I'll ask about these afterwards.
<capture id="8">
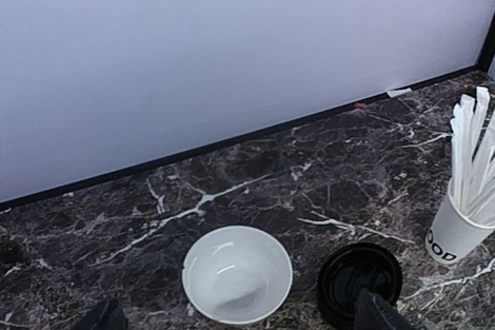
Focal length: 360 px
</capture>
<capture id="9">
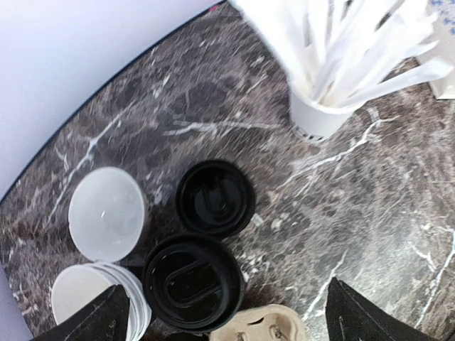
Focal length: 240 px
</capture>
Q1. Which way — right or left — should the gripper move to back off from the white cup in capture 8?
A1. left

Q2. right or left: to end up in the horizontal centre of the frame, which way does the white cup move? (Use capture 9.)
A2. right

